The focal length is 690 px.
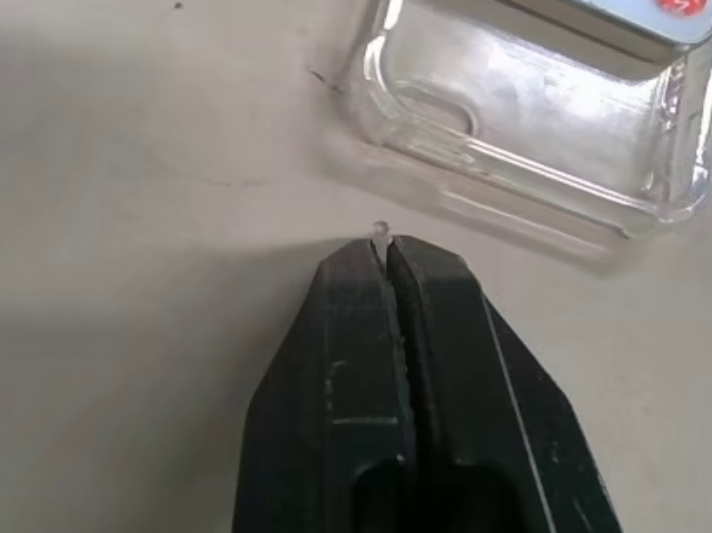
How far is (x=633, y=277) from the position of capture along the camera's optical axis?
4.55 inches

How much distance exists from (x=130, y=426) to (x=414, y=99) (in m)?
0.067

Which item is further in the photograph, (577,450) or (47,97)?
(47,97)

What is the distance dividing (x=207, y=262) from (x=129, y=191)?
0.052 feet

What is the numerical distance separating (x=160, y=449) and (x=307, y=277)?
0.105 ft

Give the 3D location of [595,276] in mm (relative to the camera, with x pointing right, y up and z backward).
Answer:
(39, -1, -114)

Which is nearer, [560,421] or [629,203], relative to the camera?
[560,421]

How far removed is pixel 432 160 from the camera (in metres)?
0.111

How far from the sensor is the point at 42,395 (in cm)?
9.1

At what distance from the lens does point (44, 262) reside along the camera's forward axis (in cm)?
9.5

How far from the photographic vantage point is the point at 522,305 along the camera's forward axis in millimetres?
110

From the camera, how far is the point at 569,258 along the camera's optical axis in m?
0.114

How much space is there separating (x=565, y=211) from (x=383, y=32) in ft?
0.140

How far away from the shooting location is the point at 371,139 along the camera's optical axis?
11.0 centimetres

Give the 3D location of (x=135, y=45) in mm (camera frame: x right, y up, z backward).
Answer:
(-34, 35, -104)

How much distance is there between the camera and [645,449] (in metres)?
0.110

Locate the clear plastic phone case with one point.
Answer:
[529,125]

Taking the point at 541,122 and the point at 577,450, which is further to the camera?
the point at 541,122
